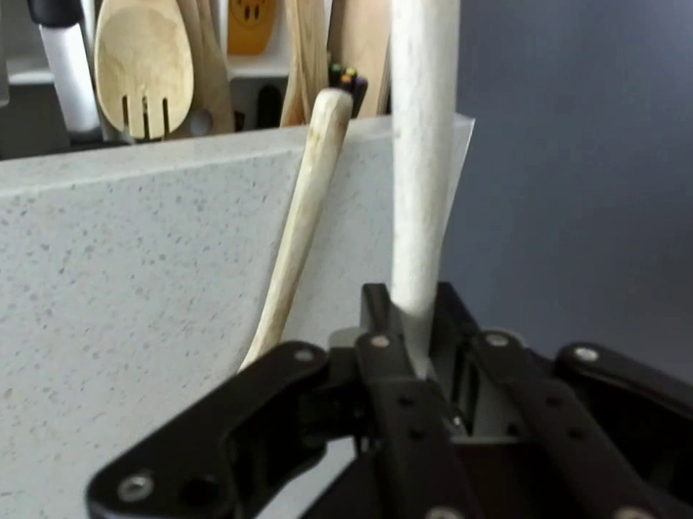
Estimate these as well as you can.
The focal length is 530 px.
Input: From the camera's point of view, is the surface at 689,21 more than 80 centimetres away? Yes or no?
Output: No.
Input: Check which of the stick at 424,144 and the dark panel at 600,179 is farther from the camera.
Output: The dark panel is more distant.
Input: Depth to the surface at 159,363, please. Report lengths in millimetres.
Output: Maybe 306 millimetres.
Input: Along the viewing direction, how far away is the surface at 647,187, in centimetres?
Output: I'd estimate 48.2 centimetres.
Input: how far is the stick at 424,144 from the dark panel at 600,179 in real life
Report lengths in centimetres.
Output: Somewhere around 43.1 centimetres.
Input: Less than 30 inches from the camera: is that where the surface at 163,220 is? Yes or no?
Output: Yes.
